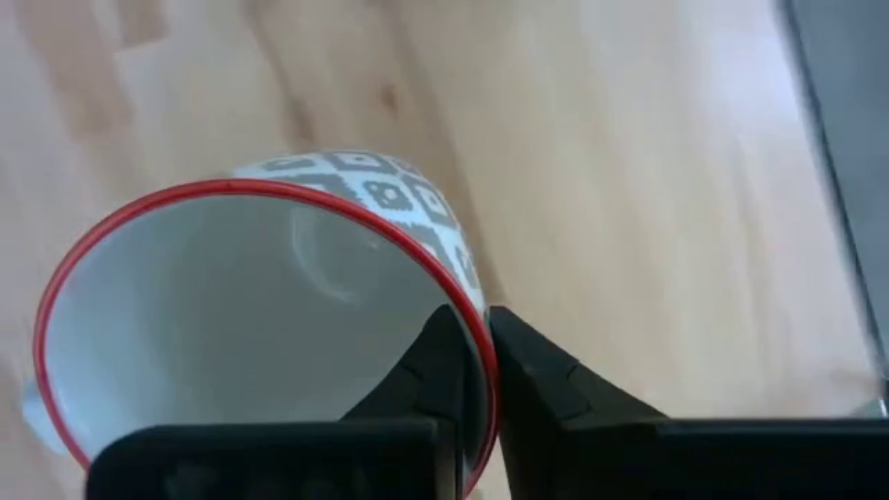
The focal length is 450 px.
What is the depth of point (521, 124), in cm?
38.1
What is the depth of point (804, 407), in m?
0.445
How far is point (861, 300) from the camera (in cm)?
45.6
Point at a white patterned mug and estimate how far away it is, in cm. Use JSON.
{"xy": [242, 299], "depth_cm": 12.8}
